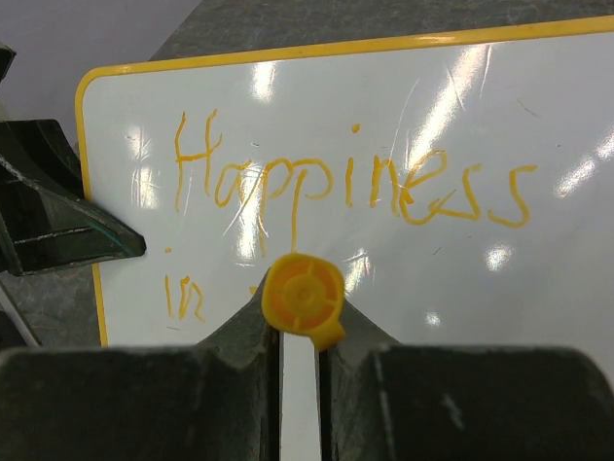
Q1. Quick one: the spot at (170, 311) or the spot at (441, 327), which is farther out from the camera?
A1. the spot at (170, 311)

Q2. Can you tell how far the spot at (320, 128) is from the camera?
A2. approximately 19.7 centimetres

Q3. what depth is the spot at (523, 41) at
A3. approximately 15.7 centimetres

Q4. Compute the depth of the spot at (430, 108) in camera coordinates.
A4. approximately 17.5 centimetres

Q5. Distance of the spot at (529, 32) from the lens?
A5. approximately 15.6 centimetres

